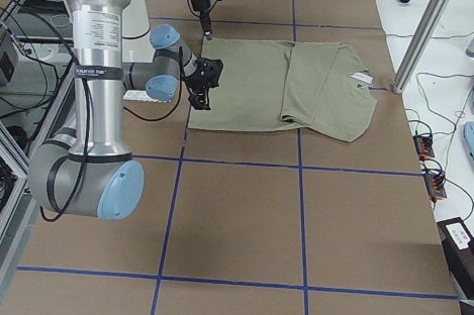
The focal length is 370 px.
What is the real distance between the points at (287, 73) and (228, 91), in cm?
25.3
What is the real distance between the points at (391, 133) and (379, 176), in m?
0.20
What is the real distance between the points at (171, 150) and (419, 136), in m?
0.92
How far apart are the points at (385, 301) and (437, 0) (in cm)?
90.1
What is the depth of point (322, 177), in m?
1.22
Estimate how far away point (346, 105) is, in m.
1.40
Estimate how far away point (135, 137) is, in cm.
130.8
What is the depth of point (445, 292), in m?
0.99
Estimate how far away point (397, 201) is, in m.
1.16
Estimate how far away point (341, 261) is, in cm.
105.0
